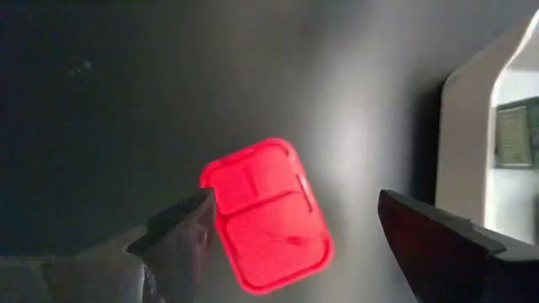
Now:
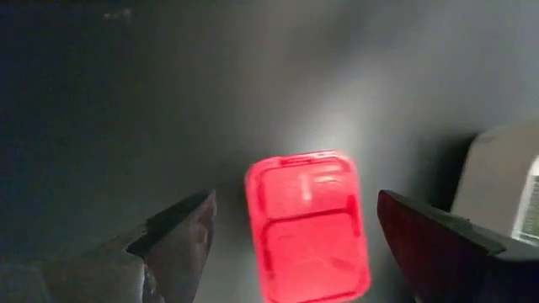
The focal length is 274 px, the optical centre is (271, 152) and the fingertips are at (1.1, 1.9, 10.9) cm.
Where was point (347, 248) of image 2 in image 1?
[304, 225]
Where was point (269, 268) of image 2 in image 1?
[236, 258]
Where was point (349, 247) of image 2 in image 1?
[305, 223]
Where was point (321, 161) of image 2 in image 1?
[261, 151]
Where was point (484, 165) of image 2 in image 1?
[455, 106]
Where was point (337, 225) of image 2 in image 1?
[289, 206]
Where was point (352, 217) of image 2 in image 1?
[302, 195]
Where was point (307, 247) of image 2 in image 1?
[266, 231]
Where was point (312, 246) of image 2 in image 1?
[269, 229]
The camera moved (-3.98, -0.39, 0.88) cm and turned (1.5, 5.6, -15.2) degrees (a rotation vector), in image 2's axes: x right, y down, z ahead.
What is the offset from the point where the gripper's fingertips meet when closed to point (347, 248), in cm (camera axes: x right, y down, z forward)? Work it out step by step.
Same point in image 1: (304, 225)
Lens distortion: small
Without the rotation = (304, 225) rotated by (-1.5, -5.6, 15.2) degrees = (256, 235)
Shift in x = 256 - 347 = -91 px
Pixels from centre = 256 - 271 = -15 px
Depth = (focal length * move right - pixels from centre * move ahead) / shift = (274 * (-3.98) - (-15) * 0.88) / (-91) = (-1090.52 - (-13.2)) / (-91) = -1077.32 / (-91) = 11.8 cm
Right of the camera = (x - centre x) * depth / focal length = (347 - 271) * 11.8 / 274 = 3.3 cm
Down from the camera = (y - centre y) * depth / focal length = (248 - 152) * 11.8 / 274 = 4.1 cm
Offset = (right, down, depth) - fingertips = (3.3, 4.1, 11.8) - (1.1, 1.9, 10.9) = (2.2, 2.2, 0.9) cm
Would the fingertips close on that exact spot? no
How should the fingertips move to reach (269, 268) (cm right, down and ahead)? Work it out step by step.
Same point in image 1: (236, 258)
Lens distortion: small
Without the rotation = (236, 258) rotated by (-1.5, -5.6, 15.2) degrees = (179, 252)
Shift in x = 179 - 269 = -90 px
Pixels from centre = 179 - 271 = -92 px
Depth = (focal length * move right - pixels from centre * move ahead) / shift = (274 * (-3.98) - (-92) * 0.88) / (-90) = (-1090.52 - (-80.96)) / (-90) = -1009.56 / (-90) = 11.2 cm
Right of the camera = (x - centre x) * depth / focal length = (269 - 271) * 11.2 / 274 = -0.1 cm
Down from the camera = (y - centre y) * depth / focal length = (268 - 152) * 11.2 / 274 = 4.7 cm
Offset = (right, down, depth) - fingertips = (-0.1, 4.7, 11.2) - (1.1, 1.9, 10.9) = (-1.2, 2.8, 0.3) cm
Would the fingertips close on that exact spot? no
